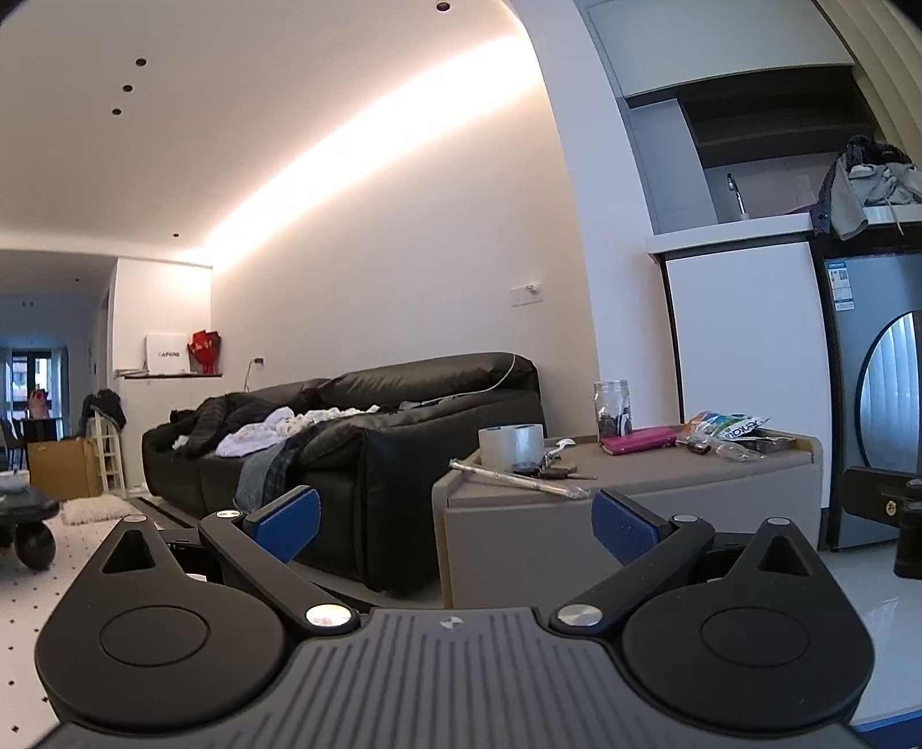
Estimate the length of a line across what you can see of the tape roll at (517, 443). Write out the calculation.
Actual span ≈ 9.0 cm
Edges: (480, 450), (543, 444)
Span in the image = √((543 − 480)² + (450 − 444)²) = 63 px
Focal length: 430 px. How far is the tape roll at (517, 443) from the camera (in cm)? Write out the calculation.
Distance from the camera = focal length × actual span ÷ span in the image = 430 × 9.0 ÷ 63 = 61.4 cm
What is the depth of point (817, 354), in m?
0.860
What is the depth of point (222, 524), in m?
0.089
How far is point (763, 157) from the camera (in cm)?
128.3
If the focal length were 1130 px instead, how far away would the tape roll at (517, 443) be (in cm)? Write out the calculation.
Distance from the camera = focal length × actual span ÷ span in the image = 1130 × 9.0 ÷ 63 = 161.4 cm
